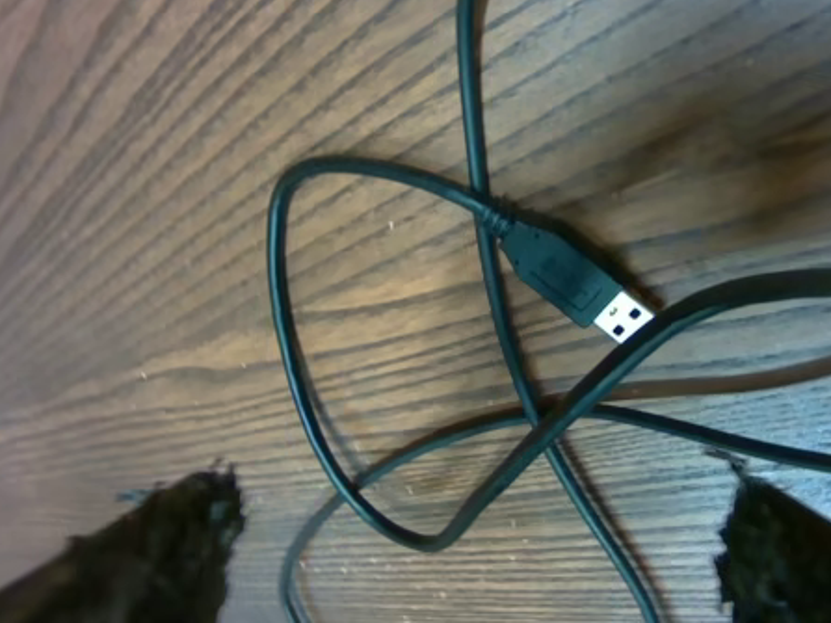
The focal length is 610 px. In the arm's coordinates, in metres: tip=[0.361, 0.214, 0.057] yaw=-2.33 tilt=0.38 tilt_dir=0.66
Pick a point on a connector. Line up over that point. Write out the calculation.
Connector: at (564, 272)
Where the gripper would land: (583, 337)
Gap right in the picture ≈ -0.004 m
Gap up in the picture ≈ 0.019 m
Picture right, in the arm's axes = (cos(yaw), sin(yaw)) = (cos(-2.33), sin(-2.33)) = (-0.688, -0.725)
Picture up, in the arm's axes = (-sin(yaw), cos(yaw)) = (0.725, -0.688)
Move = gap right · picture right + gap up · picture up = -0.004 · (-0.688, -0.725) + 0.019 · (0.725, -0.688) = (0.017, -0.010) m
Goal = tip + move = (0.361, 0.214) + (0.017, -0.010) = (0.378, 0.204) m
Distance to move = √(0.017² + (-0.010)²) = 0.01972 m
Lined up already (within 0.02 m)? 0.01972 < 0.02, so yes
